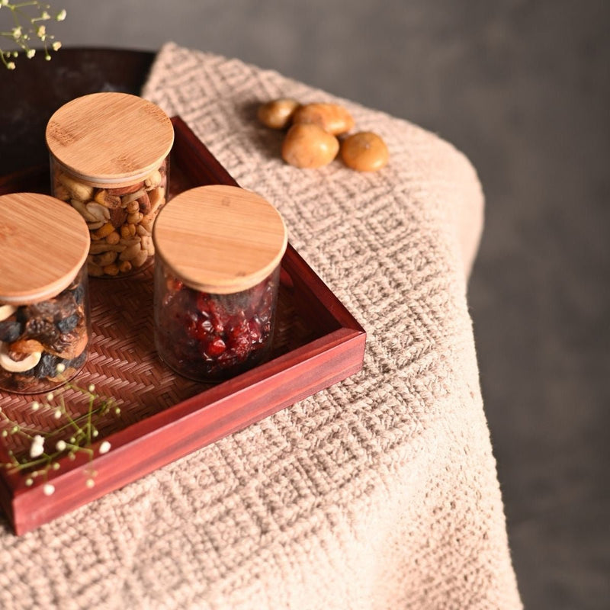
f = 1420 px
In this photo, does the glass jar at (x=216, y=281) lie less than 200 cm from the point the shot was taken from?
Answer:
Yes
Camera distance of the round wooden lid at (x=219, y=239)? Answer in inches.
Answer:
Estimated at 33.4 in.
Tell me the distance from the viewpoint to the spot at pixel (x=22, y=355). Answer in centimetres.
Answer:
Roughly 85.3 cm from the viewpoint.
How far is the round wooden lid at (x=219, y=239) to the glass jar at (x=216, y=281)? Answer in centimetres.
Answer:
Around 3.5 cm.
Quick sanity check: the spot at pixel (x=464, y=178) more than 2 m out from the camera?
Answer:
No
